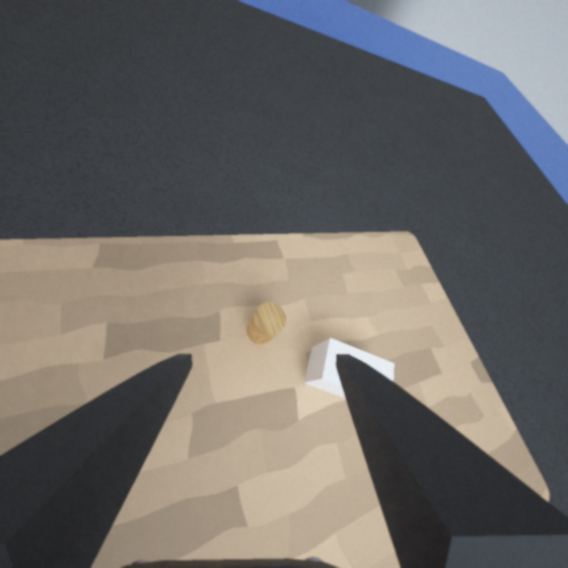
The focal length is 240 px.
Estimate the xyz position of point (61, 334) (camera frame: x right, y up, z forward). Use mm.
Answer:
(-189, -43, 206)

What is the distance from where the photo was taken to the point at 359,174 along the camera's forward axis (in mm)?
441

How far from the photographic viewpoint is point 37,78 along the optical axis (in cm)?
31.7

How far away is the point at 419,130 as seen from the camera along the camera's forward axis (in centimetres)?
60.0

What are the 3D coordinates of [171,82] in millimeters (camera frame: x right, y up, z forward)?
(-183, 329, 396)

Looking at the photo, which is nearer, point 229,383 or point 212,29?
point 229,383

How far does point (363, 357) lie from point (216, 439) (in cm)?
15.0

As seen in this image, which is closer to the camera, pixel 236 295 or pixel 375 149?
pixel 236 295

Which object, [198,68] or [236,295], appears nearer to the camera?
[236,295]

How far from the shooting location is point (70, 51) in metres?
0.358

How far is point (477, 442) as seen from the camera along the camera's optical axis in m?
0.278

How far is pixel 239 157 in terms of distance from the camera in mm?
367

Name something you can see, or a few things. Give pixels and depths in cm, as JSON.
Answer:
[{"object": "cylinder", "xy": [266, 323], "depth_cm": 21.9}, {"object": "block", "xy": [325, 365], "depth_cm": 21.8}]

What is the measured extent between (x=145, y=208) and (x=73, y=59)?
287 mm

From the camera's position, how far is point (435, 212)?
0.462 m

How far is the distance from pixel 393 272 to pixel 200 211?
28.0 cm

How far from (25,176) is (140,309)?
19.4 cm

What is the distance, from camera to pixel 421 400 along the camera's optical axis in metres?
0.281
